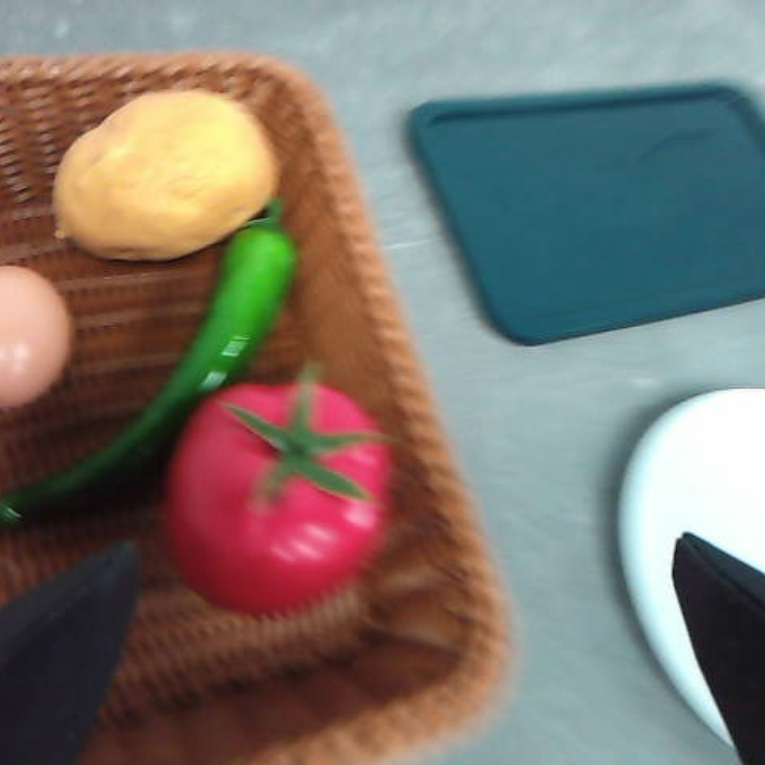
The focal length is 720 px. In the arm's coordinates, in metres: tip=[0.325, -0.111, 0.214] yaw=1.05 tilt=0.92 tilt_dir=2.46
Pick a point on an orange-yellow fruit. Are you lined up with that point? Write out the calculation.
Orange-yellow fruit: at (166, 174)
Where the gripper would land if it went straight down: (327, 691)
Gap right in the image ≈ -0.078 m
Gap up in the image ≈ 0.182 m
Image right, in the arm's axes = (cos(yaw), sin(yaw)) = (cos(1.05), sin(1.05)) = (0.498, 0.867)
Image up, in the arm's axes = (-sin(yaw), cos(yaw)) = (-0.867, 0.498)
Move = gap right · image right + gap up · image up = -0.078 · (0.498, 0.867) + 0.182 · (-0.867, 0.498) = (-0.197, 0.023) m
Target = tip + move = (0.325, -0.111) + (-0.197, 0.023) = (0.128, -0.088) m
Distance to move = √((-0.197)² + 0.023²) = 0.198 m
Lined up (within 0.02 m)? 0.198 ≥ 0.02, so no
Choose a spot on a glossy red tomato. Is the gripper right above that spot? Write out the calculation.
Glossy red tomato: at (278, 496)
Where the gripper would land if it went straight down: (327, 691)
Gap right in the image ≈ -0.023 m
Gap up in the image ≈ 0.052 m
Image right, in the arm's axes = (cos(yaw), sin(yaw)) = (cos(1.05), sin(1.05)) = (0.498, 0.867)
Image up, in the arm's axes = (-sin(yaw), cos(yaw)) = (-0.867, 0.498)
Move = gap right · image right + gap up · image up = -0.023 · (0.498, 0.867) + 0.052 · (-0.867, 0.498) = (-0.057, 0.006) m
Target = tip + move = (0.325, -0.111) + (-0.057, 0.006) = (0.268, -0.105) m
Distance to move = √((-0.057)² + 0.006²) = 0.057 m
Lined up (within 0.02 m)? 0.057 ≥ 0.02, so no
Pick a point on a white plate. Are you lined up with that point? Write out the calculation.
White plate: at (748, 496)
Where the gripper would land if it went straight down: (327, 691)
Gap right in the image ≈ 0.211 m
Gap up in the image ≈ 0.103 m
Image right, in the arm's axes = (cos(yaw), sin(yaw)) = (cos(1.05), sin(1.05)) = (0.498, 0.867)
Image up, in the arm's axes = (-sin(yaw), cos(yaw)) = (-0.867, 0.498)
Move = gap right · image right + gap up · image up = 0.211 · (0.498, 0.867) + 0.103 · (-0.867, 0.498) = (0.016, 0.234) m
Target = tip + move = (0.325, -0.111) + (0.016, 0.234) = (0.341, 0.123) m
Distance to move = √(0.016² + 0.234²) = 0.235 m
Lined up (within 0.02 m)? 0.235 ≥ 0.02, so no
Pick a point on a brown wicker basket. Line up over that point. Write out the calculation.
Brown wicker basket: at (429, 462)
Where the gripper would land if it went straight down: (327, 691)
Gap right in the image ≈ 0.031 m
Gap up in the image ≈ 0.077 m
Image right, in the arm's axes = (cos(yaw), sin(yaw)) = (cos(1.05), sin(1.05)) = (0.498, 0.867)
Image up, in the arm's axes = (-sin(yaw), cos(yaw)) = (-0.867, 0.498)
Move = gap right · image right + gap up · image up = 0.031 · (0.498, 0.867) + 0.077 · (-0.867, 0.498) = (-0.051, 0.065) m
Target = tip + move = (0.325, -0.111) + (-0.051, 0.065) = (0.274, -0.046) m
Distance to move = √((-0.051)² + 0.065²) = 0.083 m
Lined up already (within 0.02 m)? 0.083 ≥ 0.02, so no
